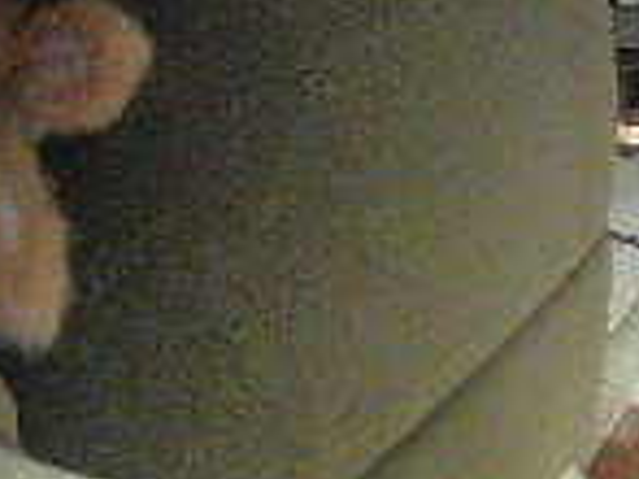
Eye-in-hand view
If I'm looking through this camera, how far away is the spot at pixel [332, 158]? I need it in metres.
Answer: 0.145 metres
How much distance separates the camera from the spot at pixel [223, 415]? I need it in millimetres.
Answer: 152 millimetres
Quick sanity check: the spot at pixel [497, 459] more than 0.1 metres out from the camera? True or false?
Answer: True
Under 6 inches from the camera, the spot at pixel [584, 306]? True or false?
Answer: False
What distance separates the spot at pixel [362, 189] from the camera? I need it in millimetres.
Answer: 154 millimetres
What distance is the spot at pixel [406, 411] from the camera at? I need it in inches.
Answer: 7.9 inches
